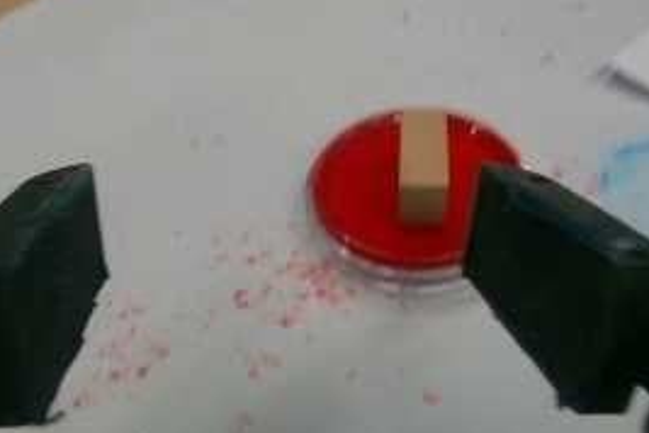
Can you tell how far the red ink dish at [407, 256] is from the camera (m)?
~0.172 meters
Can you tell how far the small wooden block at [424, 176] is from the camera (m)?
~0.169 meters
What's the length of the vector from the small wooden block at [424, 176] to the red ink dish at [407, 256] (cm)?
~2.6 centimeters
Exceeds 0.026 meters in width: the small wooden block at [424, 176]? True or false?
false
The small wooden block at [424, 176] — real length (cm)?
~4.1 centimeters
